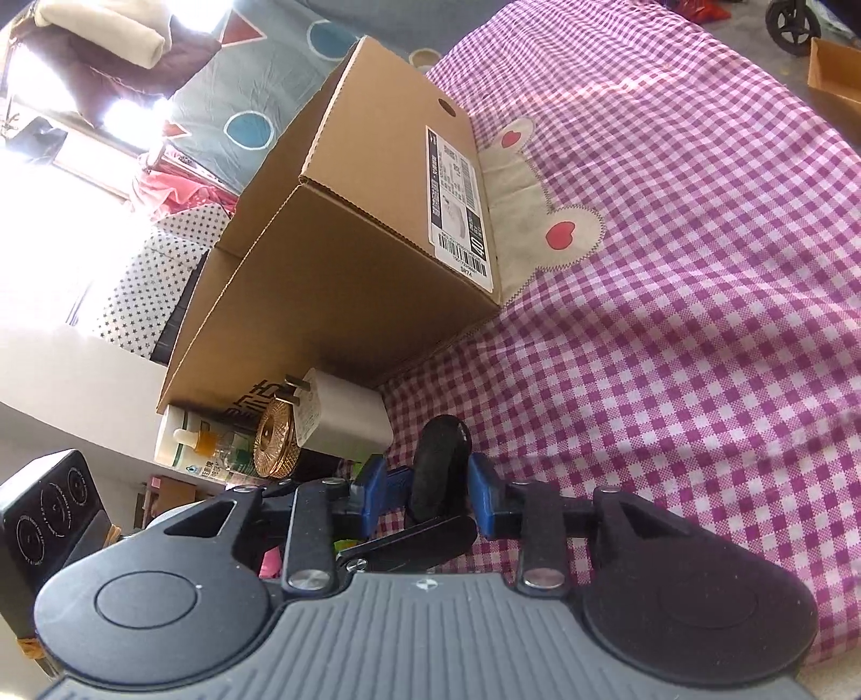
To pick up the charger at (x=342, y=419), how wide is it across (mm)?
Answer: 53 millimeters
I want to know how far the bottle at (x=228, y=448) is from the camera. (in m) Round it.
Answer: 0.26 meters
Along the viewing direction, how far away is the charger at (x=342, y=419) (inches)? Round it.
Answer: 7 inches
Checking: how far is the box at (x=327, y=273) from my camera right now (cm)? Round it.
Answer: 15 centimeters
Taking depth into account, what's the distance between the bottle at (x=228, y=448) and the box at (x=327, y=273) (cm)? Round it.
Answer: 18 centimeters
